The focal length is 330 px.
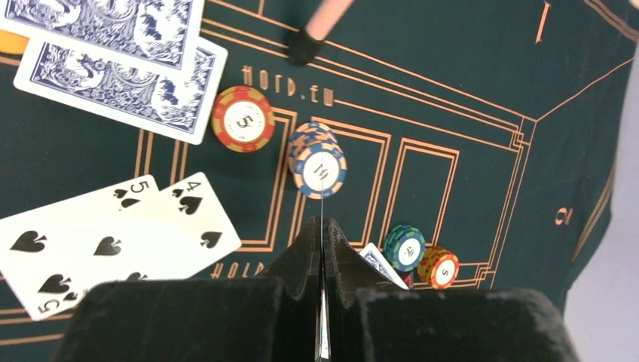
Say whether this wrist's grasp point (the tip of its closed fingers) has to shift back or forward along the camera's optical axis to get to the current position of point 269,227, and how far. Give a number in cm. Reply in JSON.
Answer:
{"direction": "forward", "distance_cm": 10.1}

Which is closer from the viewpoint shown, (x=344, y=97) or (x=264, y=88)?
(x=264, y=88)

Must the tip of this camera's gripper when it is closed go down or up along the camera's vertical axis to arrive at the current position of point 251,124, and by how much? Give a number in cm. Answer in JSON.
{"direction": "up", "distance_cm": 6.6}

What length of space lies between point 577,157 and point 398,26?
0.353 meters

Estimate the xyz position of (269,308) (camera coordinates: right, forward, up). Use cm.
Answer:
(-0.6, 3.3, -1.2)

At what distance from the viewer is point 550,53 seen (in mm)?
373

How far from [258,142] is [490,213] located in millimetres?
295

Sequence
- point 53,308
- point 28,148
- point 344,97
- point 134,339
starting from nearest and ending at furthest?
point 134,339 → point 28,148 → point 53,308 → point 344,97

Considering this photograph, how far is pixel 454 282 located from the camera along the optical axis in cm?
37.4

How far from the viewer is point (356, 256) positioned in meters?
0.098

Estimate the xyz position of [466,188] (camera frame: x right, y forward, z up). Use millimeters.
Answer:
(151, 350, -3)

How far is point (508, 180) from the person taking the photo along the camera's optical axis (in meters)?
0.383

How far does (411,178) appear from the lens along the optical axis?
0.309 meters

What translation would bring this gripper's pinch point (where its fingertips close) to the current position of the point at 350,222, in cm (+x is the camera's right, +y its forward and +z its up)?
(2.4, 13.7, -0.6)

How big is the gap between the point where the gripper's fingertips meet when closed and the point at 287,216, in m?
0.110

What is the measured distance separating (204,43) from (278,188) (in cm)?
10.8

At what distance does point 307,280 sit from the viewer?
0.259ft

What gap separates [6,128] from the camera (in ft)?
0.547

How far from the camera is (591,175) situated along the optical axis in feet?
1.570

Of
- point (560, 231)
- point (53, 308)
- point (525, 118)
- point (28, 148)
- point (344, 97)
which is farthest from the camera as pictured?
point (560, 231)

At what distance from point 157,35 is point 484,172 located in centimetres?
33.1

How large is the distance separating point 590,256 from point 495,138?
0.332 meters

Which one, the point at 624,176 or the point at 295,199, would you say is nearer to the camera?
the point at 295,199

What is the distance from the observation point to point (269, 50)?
222mm

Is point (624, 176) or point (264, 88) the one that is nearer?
point (264, 88)

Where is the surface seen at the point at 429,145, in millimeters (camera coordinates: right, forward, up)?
(99, 311, 38)

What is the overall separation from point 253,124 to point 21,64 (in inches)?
4.58
